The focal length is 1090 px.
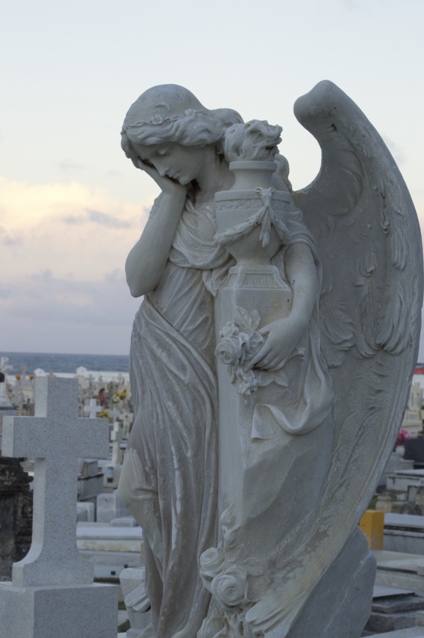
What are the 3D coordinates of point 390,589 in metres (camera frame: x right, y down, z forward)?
(1.23, 1.86, 7.51)

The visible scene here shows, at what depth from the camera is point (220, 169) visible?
4.25 meters

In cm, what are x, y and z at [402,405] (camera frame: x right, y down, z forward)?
(76, 35, 438)

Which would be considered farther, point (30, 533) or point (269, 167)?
point (30, 533)

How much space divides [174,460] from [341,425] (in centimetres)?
73

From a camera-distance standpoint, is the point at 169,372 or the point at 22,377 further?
the point at 22,377

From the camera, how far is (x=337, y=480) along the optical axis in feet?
14.2

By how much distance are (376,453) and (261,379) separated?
2.36 feet

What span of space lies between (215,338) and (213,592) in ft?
3.11

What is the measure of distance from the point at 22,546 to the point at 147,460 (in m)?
5.01

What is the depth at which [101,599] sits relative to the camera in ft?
19.9

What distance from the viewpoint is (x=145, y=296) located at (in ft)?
14.1

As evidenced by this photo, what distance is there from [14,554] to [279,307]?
18.0 ft

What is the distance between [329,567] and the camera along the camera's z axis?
4.08 m

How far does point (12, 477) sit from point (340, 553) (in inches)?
209

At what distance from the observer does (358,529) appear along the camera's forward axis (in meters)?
4.28

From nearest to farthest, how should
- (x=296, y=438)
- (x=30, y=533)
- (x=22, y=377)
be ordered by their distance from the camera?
(x=296, y=438) < (x=30, y=533) < (x=22, y=377)

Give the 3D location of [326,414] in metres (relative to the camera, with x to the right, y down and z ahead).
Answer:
(0.42, 0.35, 4.04)

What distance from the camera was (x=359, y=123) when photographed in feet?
13.6

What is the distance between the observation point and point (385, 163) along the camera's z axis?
421cm

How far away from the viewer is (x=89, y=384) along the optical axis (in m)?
32.4

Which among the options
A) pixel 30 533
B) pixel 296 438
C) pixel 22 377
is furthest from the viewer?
pixel 22 377
